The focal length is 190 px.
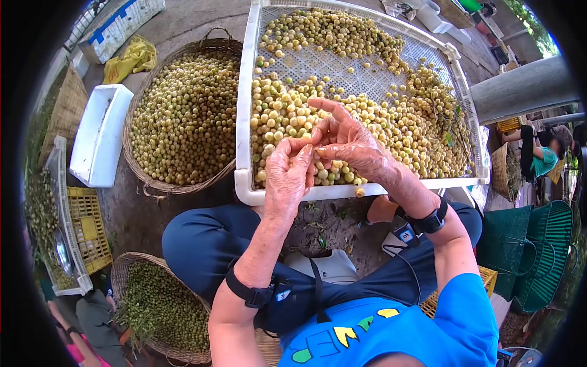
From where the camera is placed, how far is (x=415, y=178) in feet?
0.764

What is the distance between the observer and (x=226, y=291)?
0.223 meters

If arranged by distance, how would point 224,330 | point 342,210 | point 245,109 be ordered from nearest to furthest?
point 224,330, point 245,109, point 342,210

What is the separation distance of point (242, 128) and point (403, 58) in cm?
55.5

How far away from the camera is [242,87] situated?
1.034ft

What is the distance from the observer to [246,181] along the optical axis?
11.72 inches

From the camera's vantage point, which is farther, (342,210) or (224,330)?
(342,210)

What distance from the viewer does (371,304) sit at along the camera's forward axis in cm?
31.2

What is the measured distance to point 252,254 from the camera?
0.228 metres

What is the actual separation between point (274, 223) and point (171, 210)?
616 mm

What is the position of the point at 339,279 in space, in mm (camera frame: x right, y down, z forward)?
(89, 251, 490)

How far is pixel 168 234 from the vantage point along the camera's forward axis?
0.236m

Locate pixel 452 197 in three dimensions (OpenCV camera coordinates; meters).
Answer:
(0.682, 0.031, 0.697)

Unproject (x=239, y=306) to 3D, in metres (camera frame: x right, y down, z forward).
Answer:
(-0.098, 0.164, 0.218)

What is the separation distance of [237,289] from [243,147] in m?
0.236

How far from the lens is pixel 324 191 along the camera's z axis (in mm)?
346

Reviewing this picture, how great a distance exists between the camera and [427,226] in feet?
0.831

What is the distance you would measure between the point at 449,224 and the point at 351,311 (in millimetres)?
238

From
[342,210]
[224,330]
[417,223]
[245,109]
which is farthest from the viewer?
[342,210]

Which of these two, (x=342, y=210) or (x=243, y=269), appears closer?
(x=243, y=269)

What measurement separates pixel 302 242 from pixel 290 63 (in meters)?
0.602

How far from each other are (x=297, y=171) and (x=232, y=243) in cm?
17.3

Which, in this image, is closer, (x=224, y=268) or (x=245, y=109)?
(x=224, y=268)
